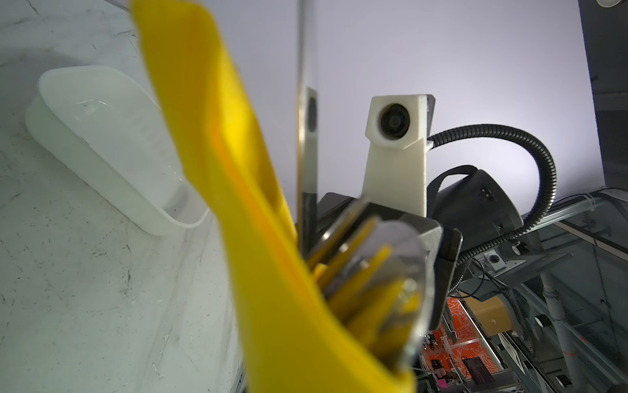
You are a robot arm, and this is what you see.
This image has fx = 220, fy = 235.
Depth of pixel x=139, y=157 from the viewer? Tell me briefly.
Approximately 392 millimeters.
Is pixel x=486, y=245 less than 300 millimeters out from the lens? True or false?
True.
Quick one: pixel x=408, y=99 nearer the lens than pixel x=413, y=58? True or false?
True.
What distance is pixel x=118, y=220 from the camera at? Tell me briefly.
I'd say 317 millimeters.
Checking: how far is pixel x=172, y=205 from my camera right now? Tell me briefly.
I'd estimate 411 millimeters.
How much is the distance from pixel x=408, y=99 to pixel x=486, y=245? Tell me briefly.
approx 155 millimeters
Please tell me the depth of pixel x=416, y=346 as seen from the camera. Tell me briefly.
Roughly 67 millimeters.
